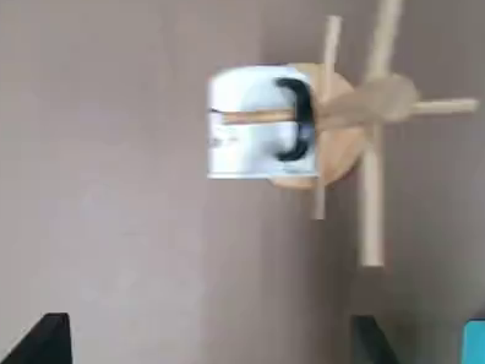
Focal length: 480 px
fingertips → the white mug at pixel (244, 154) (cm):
20.4
